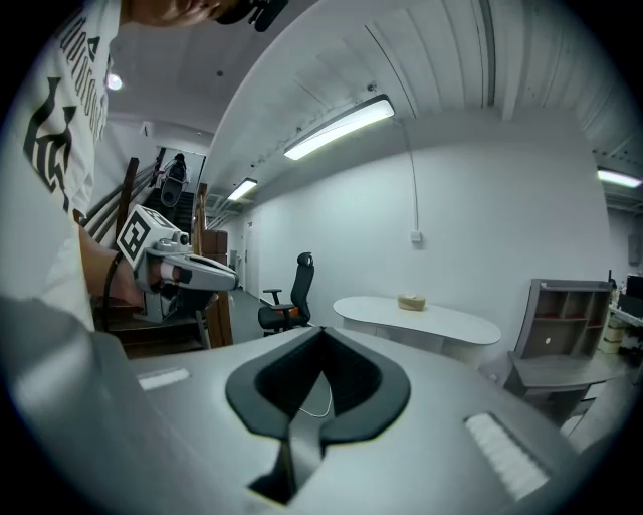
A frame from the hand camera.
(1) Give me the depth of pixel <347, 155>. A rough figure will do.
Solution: 59 in
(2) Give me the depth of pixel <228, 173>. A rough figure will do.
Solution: 93 in
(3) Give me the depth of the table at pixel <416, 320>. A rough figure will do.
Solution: 34 in
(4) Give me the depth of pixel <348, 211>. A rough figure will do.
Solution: 60 in
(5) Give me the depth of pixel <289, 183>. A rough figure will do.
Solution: 85 in
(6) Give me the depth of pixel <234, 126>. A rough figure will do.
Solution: 48 in
